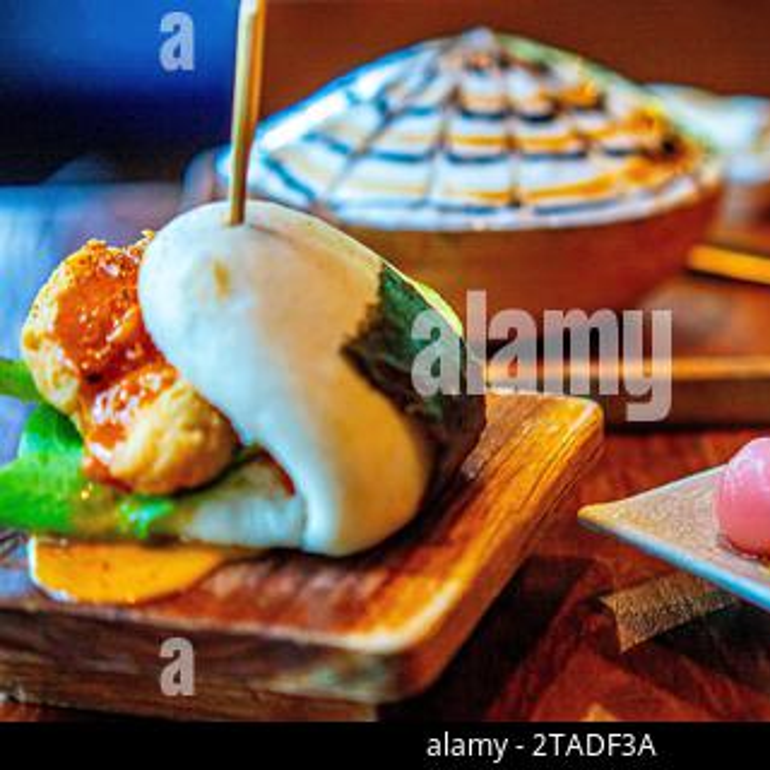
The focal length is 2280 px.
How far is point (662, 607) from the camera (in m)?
0.52
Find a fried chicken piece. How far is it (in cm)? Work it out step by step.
Location: (121, 378)
Endpoints: (58, 268), (184, 487)
Size in pixels = sqrt((184 - 58)^2 + (487 - 268)^2) = 253 px
Actual size: about 5.5 cm
Distance from the camera = focal length * actual size / size in pixels = 2280 * 5.5 / 253 = 49.6 cm
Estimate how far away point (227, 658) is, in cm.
45.4
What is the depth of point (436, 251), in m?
0.67
